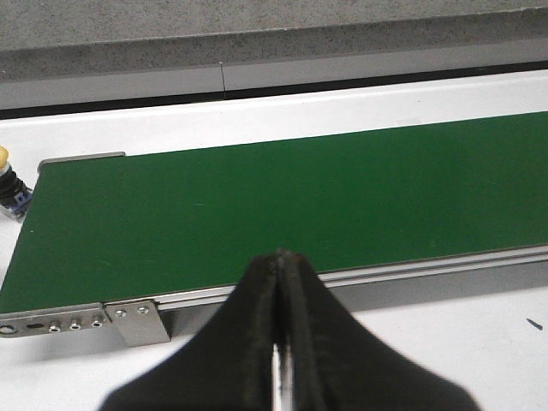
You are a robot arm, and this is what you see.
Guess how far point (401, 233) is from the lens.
I'd estimate 325 millimetres.

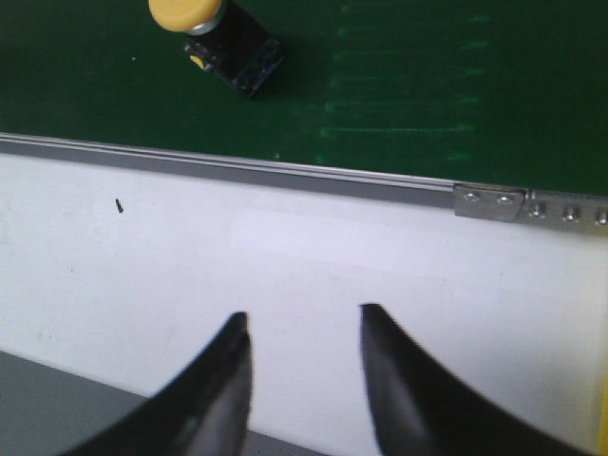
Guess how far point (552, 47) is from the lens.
I'd estimate 230 millimetres.

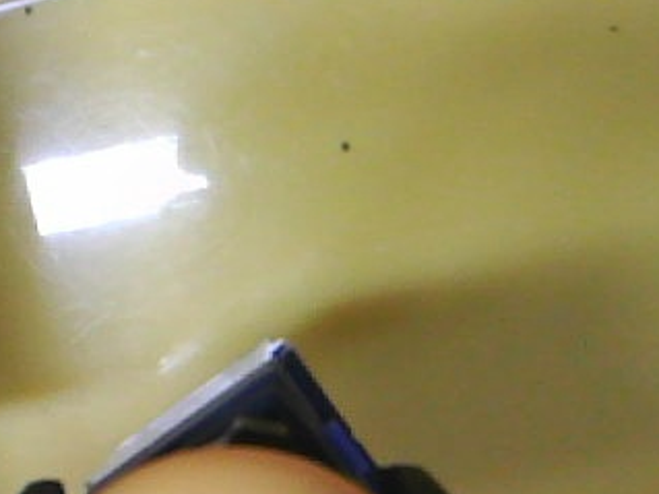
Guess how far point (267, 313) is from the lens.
I'd estimate 188 millimetres.

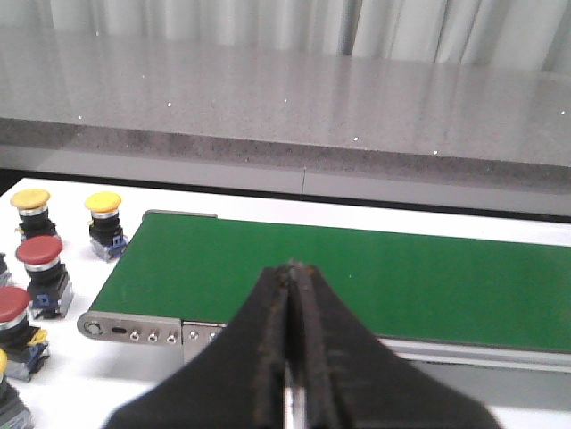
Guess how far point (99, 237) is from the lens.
I'd estimate 488 millimetres.

